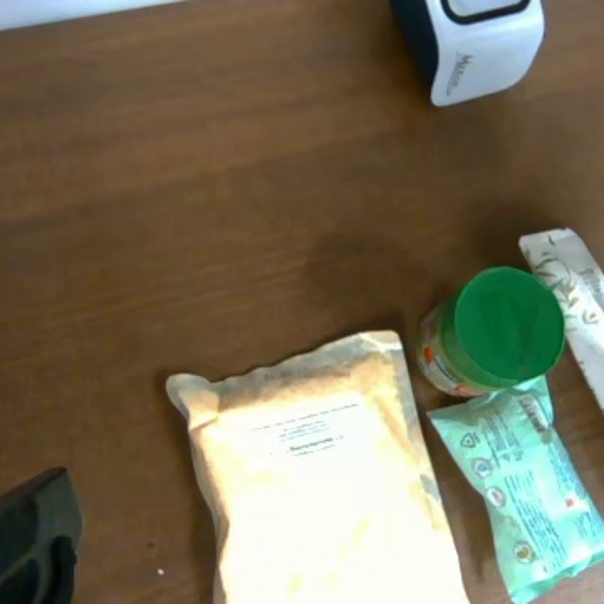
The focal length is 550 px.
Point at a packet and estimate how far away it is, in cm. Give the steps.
Pixel: (311, 458)
Edges: (214, 513), (430, 464)
Apparent size = √((430 - 214)² + (513 - 464)²) = 221 px
True size ≈ 13.3 cm
Distance from the camera = focal length · true size / apparent size = 550 · 13.3 / 221 = 33.1 cm
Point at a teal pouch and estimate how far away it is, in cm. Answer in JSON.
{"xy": [554, 539], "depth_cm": 32.1}
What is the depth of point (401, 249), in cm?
39.4
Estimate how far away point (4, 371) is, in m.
0.332
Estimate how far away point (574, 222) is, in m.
0.423
